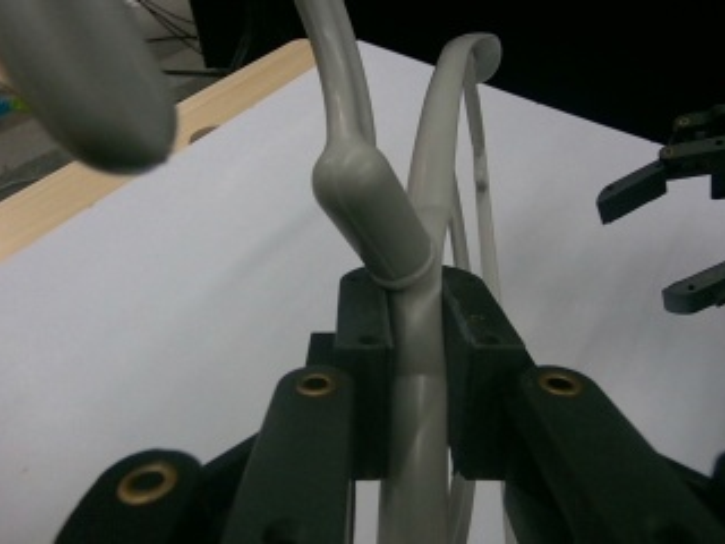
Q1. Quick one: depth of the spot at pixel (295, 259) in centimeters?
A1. Maybe 39.1 centimetres.

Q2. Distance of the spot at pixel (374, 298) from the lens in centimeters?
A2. It's roughly 9.5 centimetres from the lens.

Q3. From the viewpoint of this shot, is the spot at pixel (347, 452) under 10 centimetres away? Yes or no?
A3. yes

